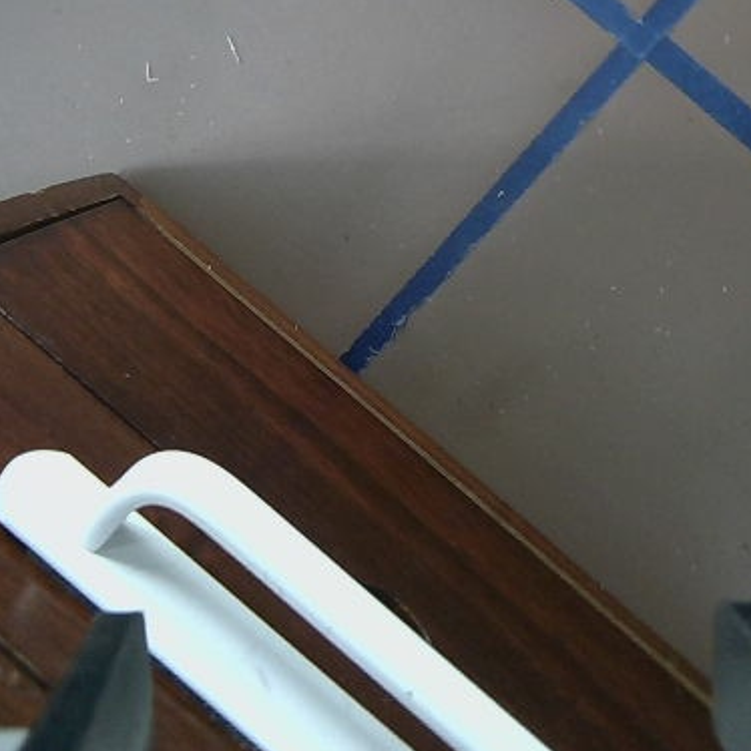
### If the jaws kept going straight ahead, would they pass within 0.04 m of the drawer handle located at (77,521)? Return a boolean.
False

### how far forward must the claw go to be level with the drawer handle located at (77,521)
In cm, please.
4.9

